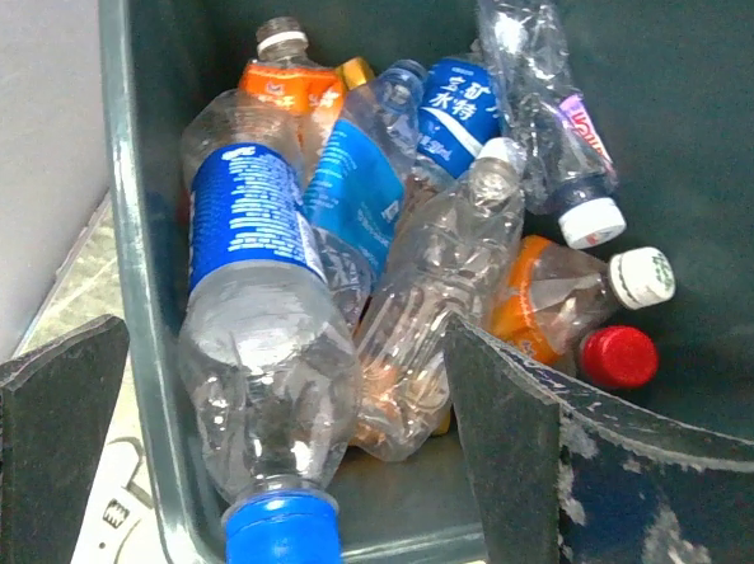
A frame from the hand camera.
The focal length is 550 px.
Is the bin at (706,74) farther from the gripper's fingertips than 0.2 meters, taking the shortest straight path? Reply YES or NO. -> YES.
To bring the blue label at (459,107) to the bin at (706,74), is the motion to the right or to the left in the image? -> right
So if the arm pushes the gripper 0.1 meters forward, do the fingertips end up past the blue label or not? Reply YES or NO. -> NO.
